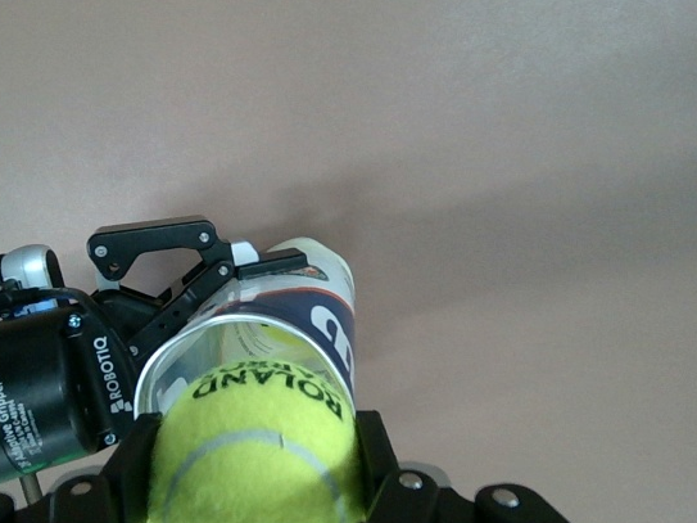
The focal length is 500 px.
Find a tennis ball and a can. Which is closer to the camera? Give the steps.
Tennis ball: at (256, 458), depth ≈ 12.3 cm
Can: at (293, 316), depth ≈ 18.2 cm
Compare the depths: 12.3 < 18.2
Answer: tennis ball
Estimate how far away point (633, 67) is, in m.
0.320
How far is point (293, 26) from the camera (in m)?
0.348
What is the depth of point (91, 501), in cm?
10.6
